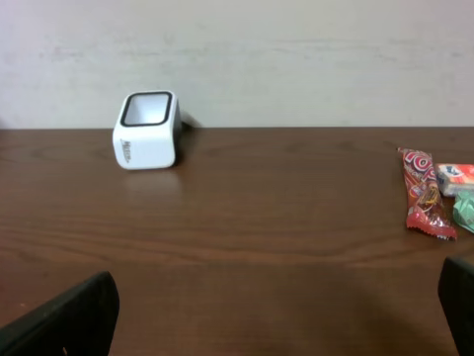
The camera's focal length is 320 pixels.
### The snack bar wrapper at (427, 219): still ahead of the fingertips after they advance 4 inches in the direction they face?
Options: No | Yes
Yes

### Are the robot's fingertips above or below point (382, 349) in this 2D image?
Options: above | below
above

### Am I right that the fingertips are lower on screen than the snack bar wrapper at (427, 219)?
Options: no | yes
yes

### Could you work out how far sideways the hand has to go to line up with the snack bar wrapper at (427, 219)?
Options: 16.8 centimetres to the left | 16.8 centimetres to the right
16.8 centimetres to the right

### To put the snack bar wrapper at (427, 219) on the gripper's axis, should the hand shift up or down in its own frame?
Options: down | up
down

